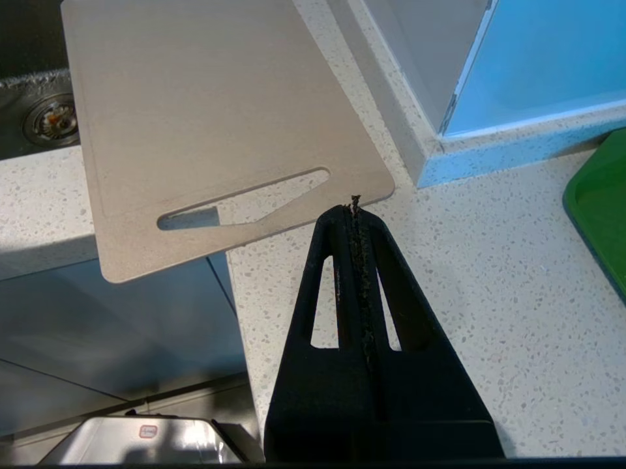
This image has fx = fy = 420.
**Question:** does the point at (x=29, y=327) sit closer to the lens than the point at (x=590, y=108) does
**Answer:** Nope

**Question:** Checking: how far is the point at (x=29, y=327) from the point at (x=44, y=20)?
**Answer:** 49.4 centimeters

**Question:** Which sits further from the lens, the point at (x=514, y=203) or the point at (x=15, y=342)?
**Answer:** The point at (x=15, y=342)

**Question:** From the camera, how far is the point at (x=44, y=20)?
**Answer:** 66.4 centimeters

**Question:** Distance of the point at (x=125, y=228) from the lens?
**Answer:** 34.5 centimeters

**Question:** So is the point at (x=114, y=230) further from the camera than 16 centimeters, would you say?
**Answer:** Yep

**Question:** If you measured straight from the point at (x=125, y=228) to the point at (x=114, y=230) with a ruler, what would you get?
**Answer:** 0.9 centimeters

